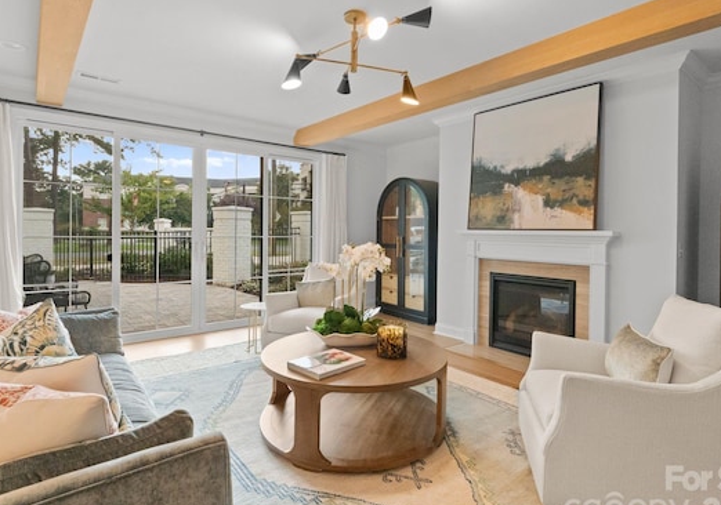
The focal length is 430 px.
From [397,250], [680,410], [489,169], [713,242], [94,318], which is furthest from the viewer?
[397,250]

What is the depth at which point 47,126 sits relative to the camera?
4.07 metres

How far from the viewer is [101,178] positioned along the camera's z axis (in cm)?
437

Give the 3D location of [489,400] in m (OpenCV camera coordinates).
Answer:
(0.91, 1.03, 3.00)

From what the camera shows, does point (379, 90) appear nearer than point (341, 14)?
No

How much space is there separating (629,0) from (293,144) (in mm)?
3973

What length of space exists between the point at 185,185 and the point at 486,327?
3.65 metres

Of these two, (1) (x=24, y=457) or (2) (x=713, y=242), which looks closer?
(1) (x=24, y=457)

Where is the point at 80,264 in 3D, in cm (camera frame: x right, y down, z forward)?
(-279, 11, 429)

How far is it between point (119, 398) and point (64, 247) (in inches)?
116

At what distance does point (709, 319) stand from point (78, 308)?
4992mm

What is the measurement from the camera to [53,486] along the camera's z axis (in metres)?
0.89

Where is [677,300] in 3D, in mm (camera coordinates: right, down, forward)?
(1716, 255, 2289)

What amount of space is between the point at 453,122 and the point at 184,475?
4.35 m

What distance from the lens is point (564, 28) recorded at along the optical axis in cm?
270

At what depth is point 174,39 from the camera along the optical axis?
2920 millimetres

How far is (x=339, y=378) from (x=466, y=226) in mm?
2848

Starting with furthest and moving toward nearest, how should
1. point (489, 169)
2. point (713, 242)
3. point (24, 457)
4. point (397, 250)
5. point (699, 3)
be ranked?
point (397, 250) > point (489, 169) > point (713, 242) > point (699, 3) > point (24, 457)

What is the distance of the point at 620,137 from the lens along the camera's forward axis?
337 centimetres

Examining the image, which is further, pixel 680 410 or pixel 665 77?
pixel 665 77

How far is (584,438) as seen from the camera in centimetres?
174

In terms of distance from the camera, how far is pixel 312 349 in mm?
2624

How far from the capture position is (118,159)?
4.43 meters
